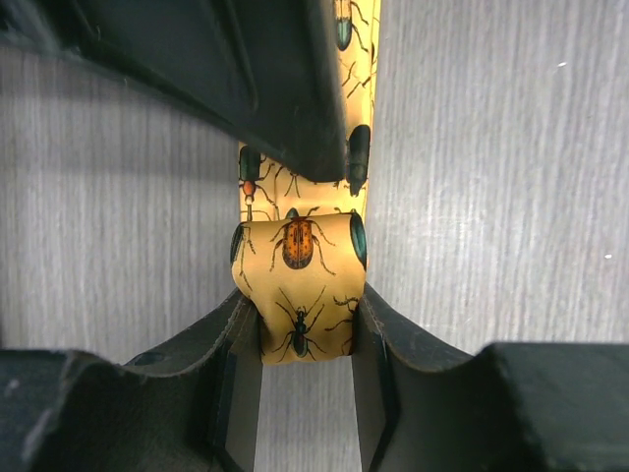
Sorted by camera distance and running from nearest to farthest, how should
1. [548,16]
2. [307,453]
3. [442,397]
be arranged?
[442,397] → [548,16] → [307,453]

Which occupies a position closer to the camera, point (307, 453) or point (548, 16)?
point (548, 16)

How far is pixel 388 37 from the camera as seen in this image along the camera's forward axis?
0.474 feet

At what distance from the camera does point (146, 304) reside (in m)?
0.159

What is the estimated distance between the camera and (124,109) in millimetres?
151

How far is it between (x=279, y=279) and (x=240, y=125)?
4.5 centimetres

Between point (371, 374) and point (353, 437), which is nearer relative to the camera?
point (371, 374)

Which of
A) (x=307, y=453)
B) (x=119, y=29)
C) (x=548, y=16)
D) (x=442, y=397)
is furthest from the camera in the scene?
(x=307, y=453)

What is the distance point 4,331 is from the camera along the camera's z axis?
0.530 feet

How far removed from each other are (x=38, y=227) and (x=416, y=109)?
159mm

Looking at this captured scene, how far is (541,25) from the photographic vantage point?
0.142 meters

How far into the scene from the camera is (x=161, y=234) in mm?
156

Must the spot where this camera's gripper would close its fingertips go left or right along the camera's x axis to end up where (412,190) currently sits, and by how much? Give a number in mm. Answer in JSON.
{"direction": "right", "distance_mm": 41}

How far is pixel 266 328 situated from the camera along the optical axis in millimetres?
115

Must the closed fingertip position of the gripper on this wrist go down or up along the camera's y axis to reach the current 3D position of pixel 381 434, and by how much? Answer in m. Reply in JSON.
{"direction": "down", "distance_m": 0.022}

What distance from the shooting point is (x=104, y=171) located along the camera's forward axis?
0.154m

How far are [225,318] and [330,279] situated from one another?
3.2 cm

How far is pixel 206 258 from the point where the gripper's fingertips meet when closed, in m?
0.042

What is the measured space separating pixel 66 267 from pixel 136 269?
0.097 ft

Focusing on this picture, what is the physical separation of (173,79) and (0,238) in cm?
12.2

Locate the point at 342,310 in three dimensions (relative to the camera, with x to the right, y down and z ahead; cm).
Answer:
(0.8, 2.2, 11.6)

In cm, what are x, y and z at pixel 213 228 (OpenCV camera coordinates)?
(-4.1, -0.4, 15.5)

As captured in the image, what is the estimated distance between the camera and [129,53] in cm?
8.8

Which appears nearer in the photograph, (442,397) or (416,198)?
(442,397)

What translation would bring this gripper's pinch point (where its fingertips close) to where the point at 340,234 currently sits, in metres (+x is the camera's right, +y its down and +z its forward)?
(0.011, -0.019, -0.035)

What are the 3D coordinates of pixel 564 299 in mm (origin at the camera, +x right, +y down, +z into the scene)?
(99, 24, 152)

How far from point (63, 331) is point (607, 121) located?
0.234 m
